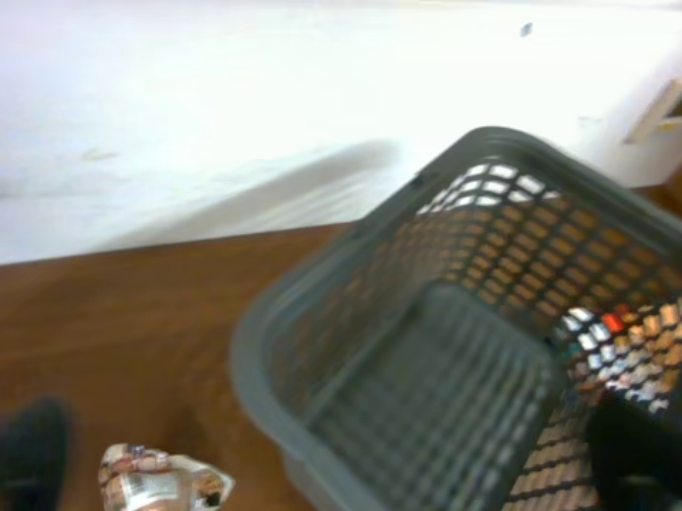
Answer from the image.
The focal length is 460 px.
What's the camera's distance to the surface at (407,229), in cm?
47.1 centimetres
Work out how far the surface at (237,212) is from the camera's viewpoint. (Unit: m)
0.683 metres
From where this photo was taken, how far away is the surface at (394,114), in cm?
62.1 centimetres
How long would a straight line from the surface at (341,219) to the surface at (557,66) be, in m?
0.388 metres
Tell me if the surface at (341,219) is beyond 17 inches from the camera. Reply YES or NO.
YES
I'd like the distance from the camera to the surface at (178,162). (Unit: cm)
58.3 centimetres
